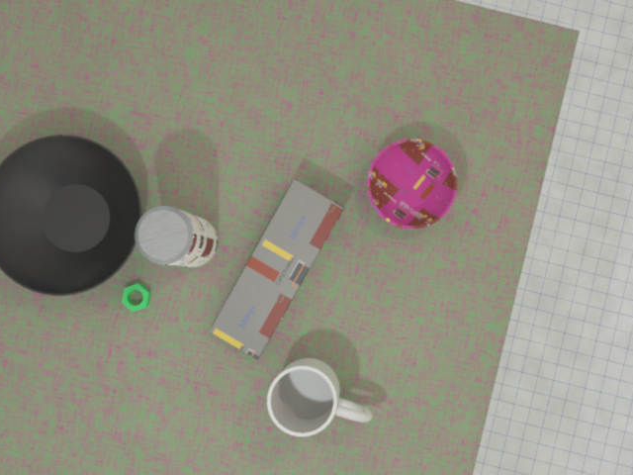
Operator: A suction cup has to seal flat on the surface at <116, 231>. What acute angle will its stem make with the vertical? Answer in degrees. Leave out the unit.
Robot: 41
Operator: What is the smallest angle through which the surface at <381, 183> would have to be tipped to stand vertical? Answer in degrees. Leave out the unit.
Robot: 47
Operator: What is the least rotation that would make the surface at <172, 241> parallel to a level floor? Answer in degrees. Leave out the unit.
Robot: 0
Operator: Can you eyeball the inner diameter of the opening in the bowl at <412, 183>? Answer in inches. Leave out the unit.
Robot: 3.4
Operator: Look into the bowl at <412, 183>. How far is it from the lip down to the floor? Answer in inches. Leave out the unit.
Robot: 1.1
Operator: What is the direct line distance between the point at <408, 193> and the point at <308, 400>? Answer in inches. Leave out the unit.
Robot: 9.5
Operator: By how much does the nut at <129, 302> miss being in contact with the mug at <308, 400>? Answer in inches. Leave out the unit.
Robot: 6.1
